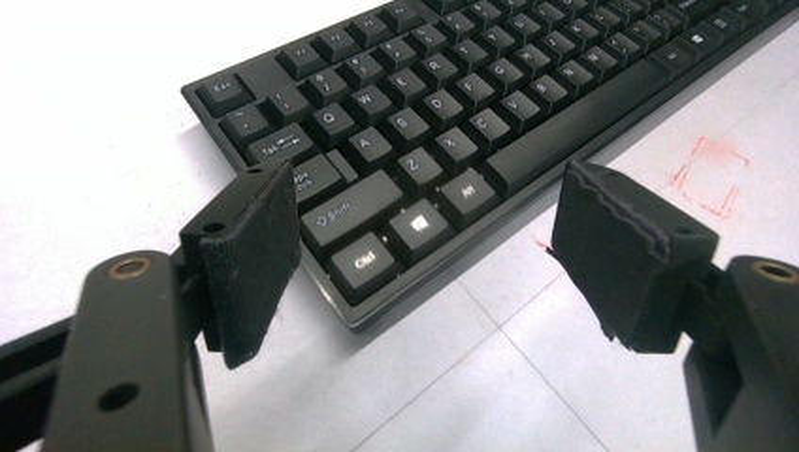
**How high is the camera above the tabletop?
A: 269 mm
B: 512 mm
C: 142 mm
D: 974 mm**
C

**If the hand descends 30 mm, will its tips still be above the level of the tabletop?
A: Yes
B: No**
A

